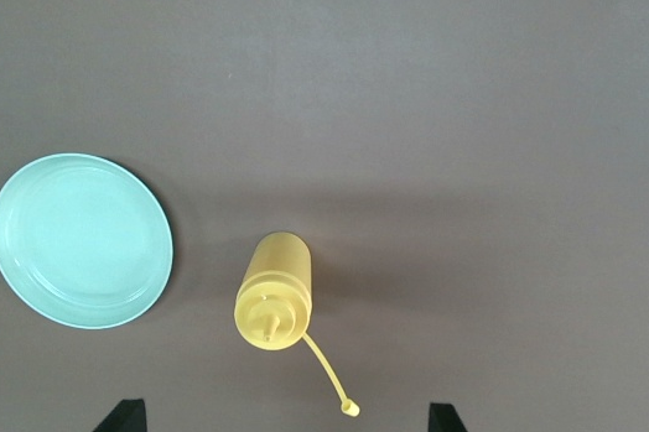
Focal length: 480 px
Would the mint-green plate @ [79, 233] make it through a 9 cm-wide passage?
=> No.
Work out how far the mint-green plate @ [79, 233] is from the yellow squeeze bottle @ [275, 292]. Tell me briefly.
=> Roughly 28.2 cm.
Depth estimate for the mint-green plate @ [79, 233], please. Tell me briefly.
=> 53.6 cm from the camera.
depth of the yellow squeeze bottle
Tell me briefly.
=> Looks like 38.9 cm.
